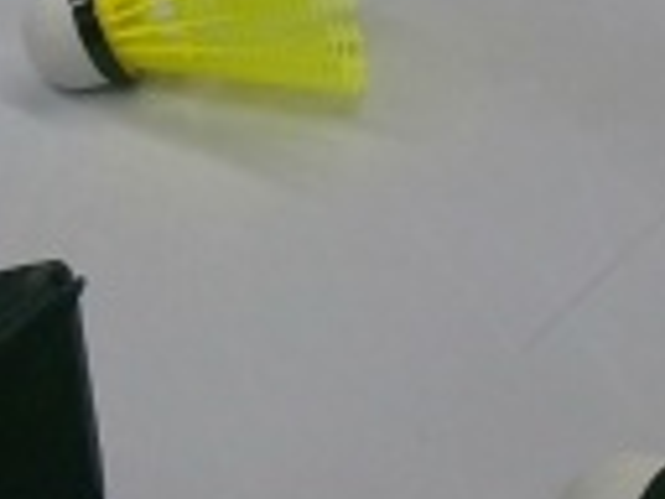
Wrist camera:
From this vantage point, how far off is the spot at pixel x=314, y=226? 252 millimetres
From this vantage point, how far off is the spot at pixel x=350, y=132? 282 millimetres
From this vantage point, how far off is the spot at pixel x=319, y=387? 214 millimetres
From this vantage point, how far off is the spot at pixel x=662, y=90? 290 millimetres
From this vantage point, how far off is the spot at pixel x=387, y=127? 282 millimetres
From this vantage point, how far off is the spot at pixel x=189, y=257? 248 millimetres
